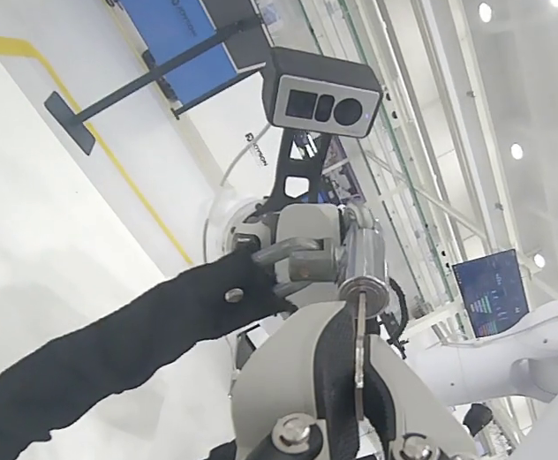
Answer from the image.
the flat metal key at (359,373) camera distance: 10.9 cm.
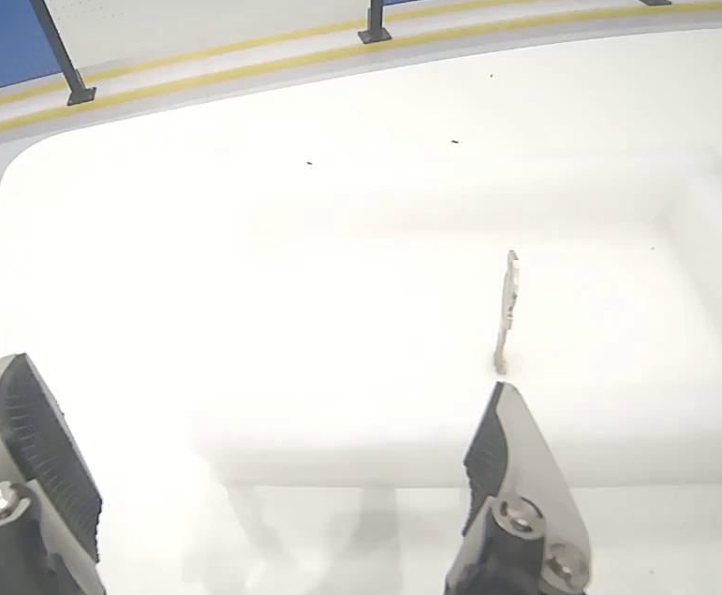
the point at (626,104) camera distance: 39.5 cm.
